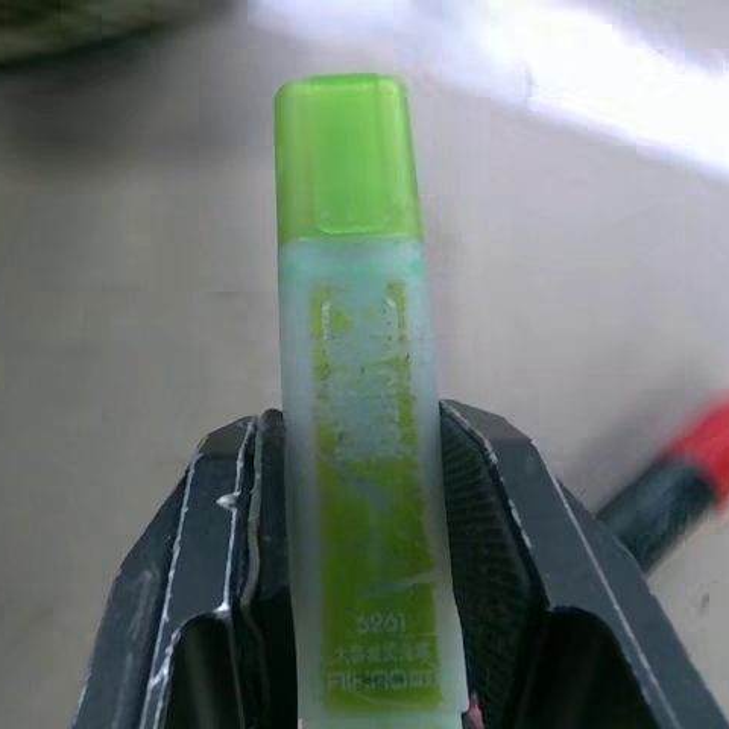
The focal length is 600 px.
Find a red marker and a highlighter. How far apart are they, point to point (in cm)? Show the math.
Red marker: at (699, 457), depth ≈ 15.6 cm
Highlighter: at (363, 380), depth ≈ 8.7 cm
Gap across the image ≈ 10.0 cm
Depth gap = 15.6 − 8.7 = 6.9 cm
Total distance = √(gap across the image² + depth gap²) = √(10.0² + 6.9²) = 12.1 cm
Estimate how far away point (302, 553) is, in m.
0.083
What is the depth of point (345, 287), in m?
0.091
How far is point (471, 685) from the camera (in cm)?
7.7
